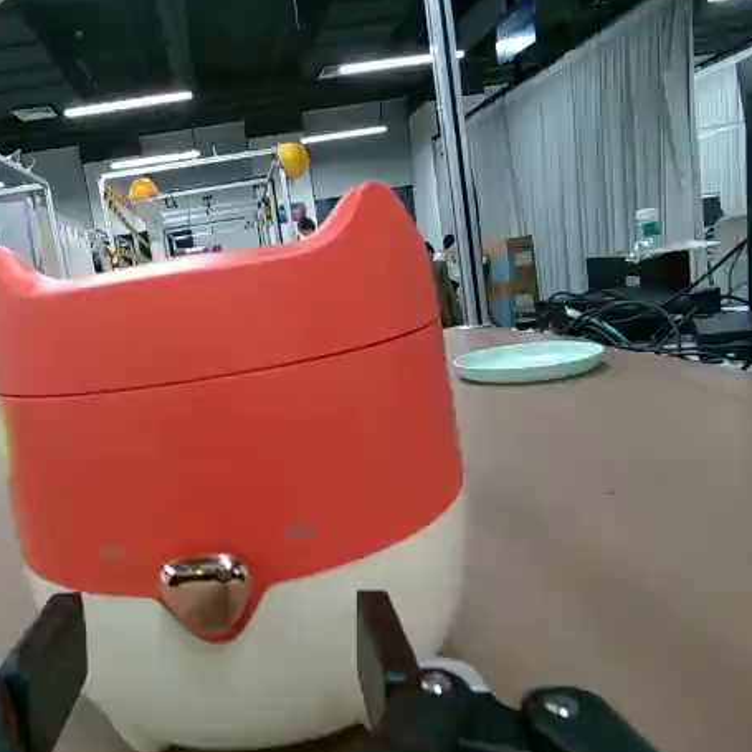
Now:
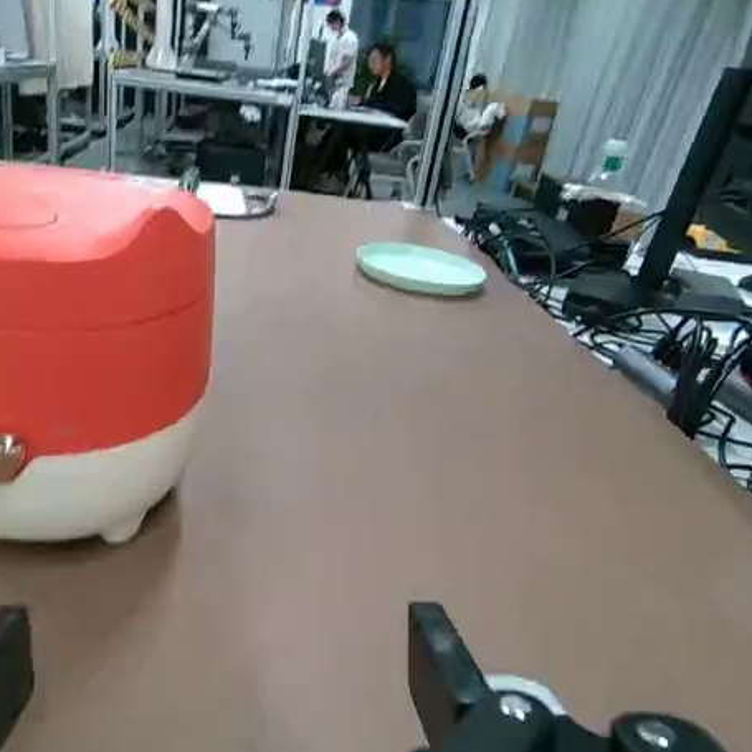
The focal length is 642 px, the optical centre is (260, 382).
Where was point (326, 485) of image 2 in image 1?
[627, 572]
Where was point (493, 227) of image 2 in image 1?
[570, 312]
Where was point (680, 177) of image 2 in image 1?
[748, 203]
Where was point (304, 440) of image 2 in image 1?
[552, 533]
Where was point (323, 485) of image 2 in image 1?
[622, 573]
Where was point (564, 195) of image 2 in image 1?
[630, 261]
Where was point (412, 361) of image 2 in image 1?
[595, 433]
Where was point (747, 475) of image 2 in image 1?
out of view
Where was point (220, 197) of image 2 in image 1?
hidden
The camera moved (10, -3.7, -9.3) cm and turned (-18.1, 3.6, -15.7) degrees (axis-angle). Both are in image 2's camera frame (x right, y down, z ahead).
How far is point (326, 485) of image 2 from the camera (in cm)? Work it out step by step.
Same point in image 1: (627, 572)
Lens distortion: small
Corrected for the turn = (627, 572) rotated by (18.1, -3.6, 15.7) degrees = (523, 442)
Parallax in x = 523 − 326 = 197 px
Pixels from centre = 523 − 260 = 263 px
Depth = (focal length × move right − pixels from centre × move ahead) ÷ parallax = (642 × 10 − 263 × (-9.3)) ÷ 197 = (6420 − (-2445.9)) ÷ 197 = 8865.9 ÷ 197 = 45.0 cm
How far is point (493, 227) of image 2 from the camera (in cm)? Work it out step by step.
Same point in image 1: (570, 312)
Lens distortion: small
Corrected for the turn = (570, 312) rotated by (18.1, -3.6, 15.7) degrees = (576, 189)
Parallax in x = 576 − 493 = 83 px
Pixels from centre = 576 − 260 = 316 px
Depth = (focal length × move right − pixels from centre × move ahead) ÷ parallax = (642 × 10 − 316 × (-9.3)) ÷ 83 = (6420 − (-2938.8)) ÷ 83 = 9358.8 ÷ 83 = 112.8 cm
